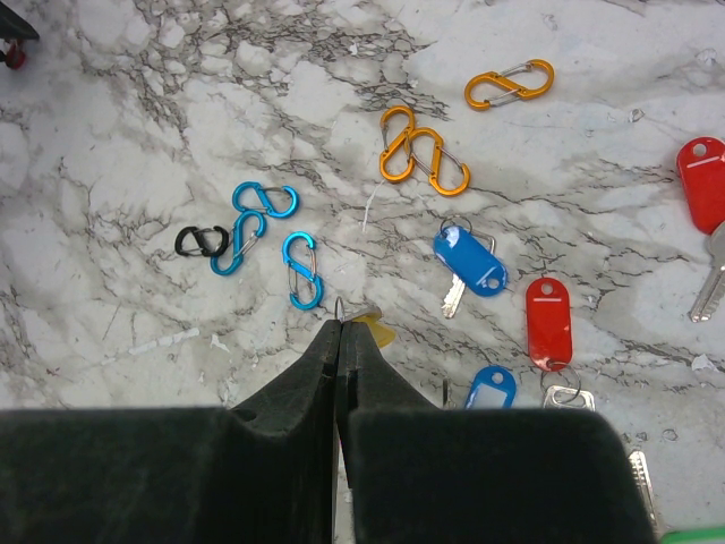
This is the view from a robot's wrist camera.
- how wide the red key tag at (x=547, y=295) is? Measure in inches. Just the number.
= 0.8
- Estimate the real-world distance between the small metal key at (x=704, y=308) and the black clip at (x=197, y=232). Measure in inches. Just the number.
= 12.1
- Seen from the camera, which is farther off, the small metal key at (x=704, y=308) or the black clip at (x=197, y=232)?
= black clip
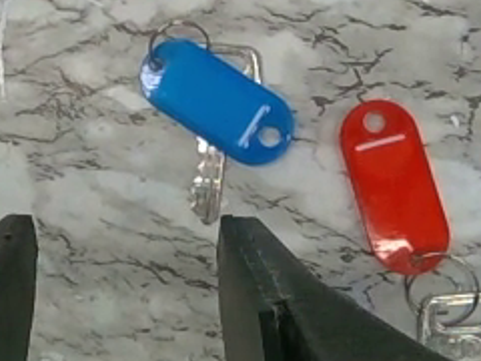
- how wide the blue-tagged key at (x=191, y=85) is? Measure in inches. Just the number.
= 0.8
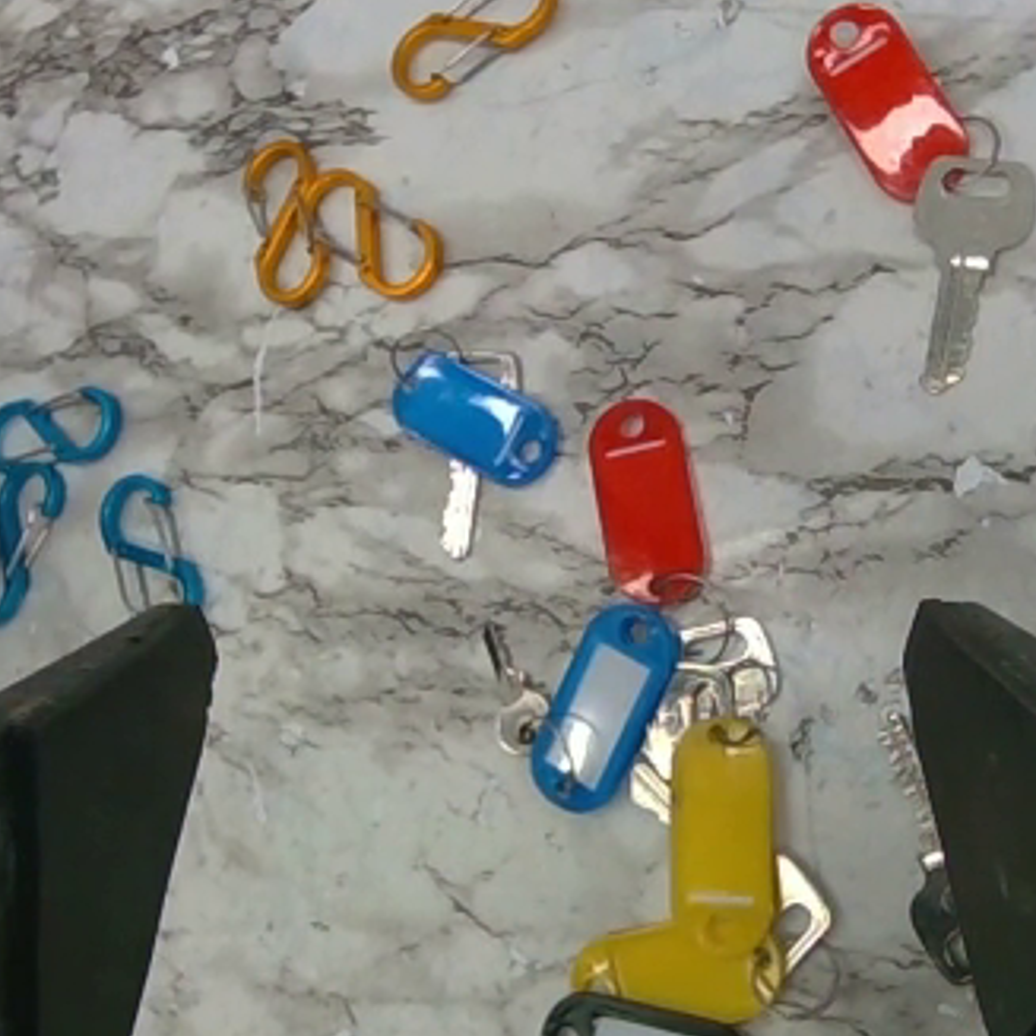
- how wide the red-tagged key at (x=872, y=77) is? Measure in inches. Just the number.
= 0.9
